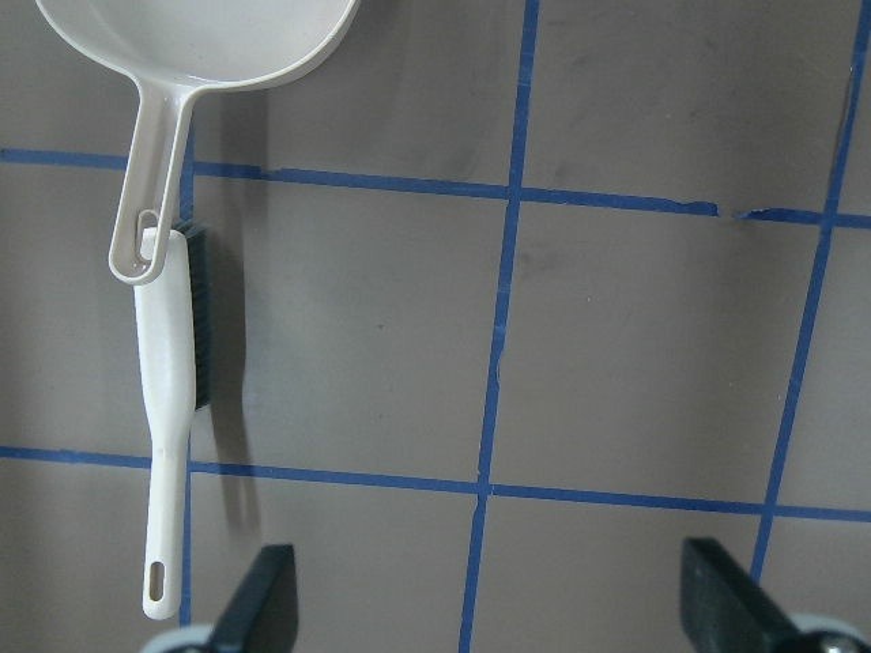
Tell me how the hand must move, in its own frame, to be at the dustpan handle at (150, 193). Move 19.7 centimeters left, 11.8 centimeters up and 25.2 centimeters forward.
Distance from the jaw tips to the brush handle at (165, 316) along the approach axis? 28.1 centimeters forward.
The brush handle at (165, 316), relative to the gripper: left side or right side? Looks like left.
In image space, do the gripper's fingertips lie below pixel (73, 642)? No.
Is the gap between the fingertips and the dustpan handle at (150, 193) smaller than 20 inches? yes
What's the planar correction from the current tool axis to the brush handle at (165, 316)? To line the gripper up with the brush handle at (165, 316) in its own frame, it should move 20.4 centimeters left and 3.7 centimeters up.
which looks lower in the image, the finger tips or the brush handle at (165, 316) The finger tips are lower in the image.
